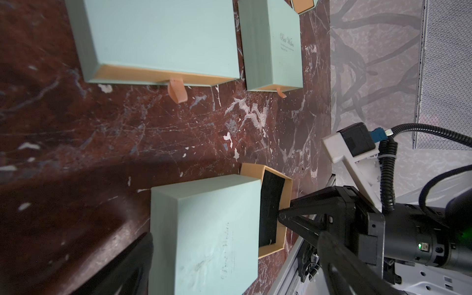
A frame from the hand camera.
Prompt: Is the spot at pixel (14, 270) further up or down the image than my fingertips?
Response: The spot at pixel (14, 270) is further down in the image.

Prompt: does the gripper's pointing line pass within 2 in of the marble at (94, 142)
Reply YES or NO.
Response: NO.

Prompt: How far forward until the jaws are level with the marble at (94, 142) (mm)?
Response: 22 mm or so.

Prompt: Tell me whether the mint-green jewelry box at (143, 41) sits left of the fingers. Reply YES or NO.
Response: YES.

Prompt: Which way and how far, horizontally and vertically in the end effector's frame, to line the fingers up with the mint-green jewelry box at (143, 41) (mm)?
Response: Shift 43 mm to the left and 94 mm up.

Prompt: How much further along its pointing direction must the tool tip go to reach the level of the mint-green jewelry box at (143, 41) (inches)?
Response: About 1.1 in, forward only.

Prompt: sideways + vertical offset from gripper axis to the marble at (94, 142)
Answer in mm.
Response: Aligning the claw with the marble at (94, 142) in the gripper frame takes 80 mm to the left and 48 mm up.

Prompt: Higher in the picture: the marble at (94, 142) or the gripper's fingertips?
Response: In the picture, the marble at (94, 142) appears higher than the gripper's fingertips.

